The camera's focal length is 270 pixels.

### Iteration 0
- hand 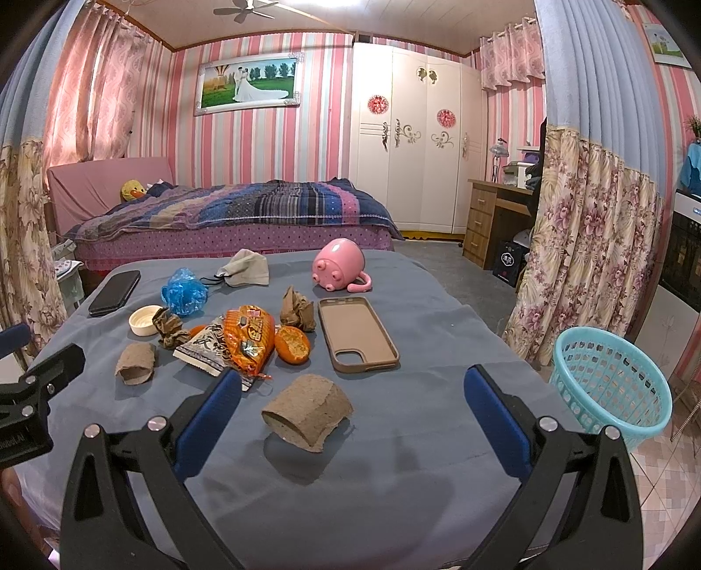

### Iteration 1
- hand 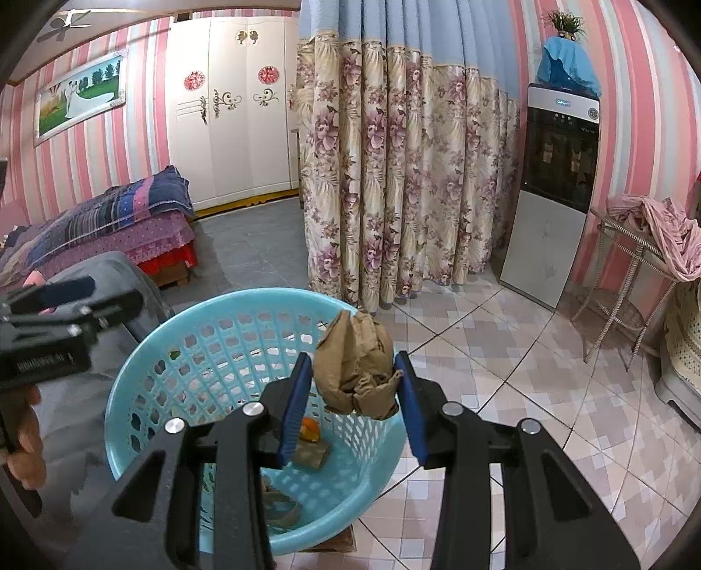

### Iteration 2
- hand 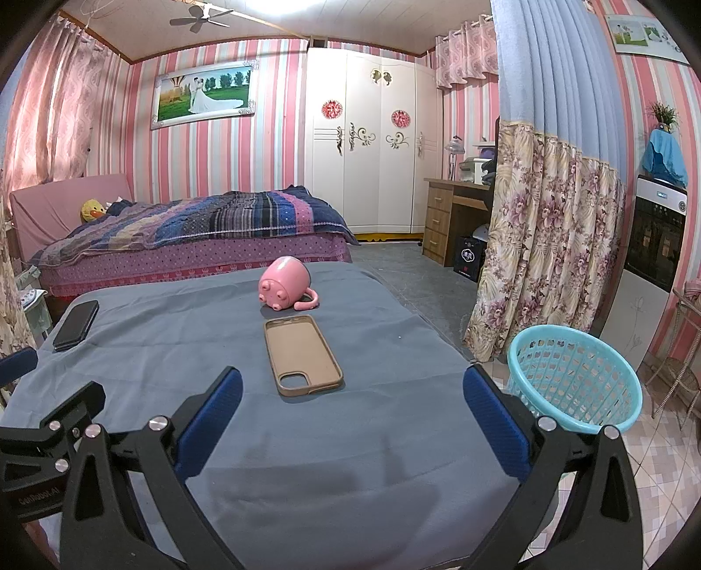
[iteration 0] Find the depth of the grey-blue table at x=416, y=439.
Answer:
198 mm
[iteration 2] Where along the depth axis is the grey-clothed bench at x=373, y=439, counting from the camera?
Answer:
219 mm
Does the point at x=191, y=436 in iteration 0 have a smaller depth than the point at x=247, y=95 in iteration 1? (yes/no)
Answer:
Yes
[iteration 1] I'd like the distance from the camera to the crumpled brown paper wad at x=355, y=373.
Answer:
100 mm
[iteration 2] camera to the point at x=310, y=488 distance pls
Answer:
170 mm
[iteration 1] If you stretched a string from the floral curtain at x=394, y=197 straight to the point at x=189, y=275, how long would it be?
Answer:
1136 mm
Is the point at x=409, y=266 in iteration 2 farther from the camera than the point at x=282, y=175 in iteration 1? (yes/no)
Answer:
No
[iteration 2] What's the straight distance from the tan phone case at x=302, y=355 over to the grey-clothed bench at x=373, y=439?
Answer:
143 mm
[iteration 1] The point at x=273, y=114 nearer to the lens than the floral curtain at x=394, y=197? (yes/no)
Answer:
No
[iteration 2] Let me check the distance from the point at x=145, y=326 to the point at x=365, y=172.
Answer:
2610 mm
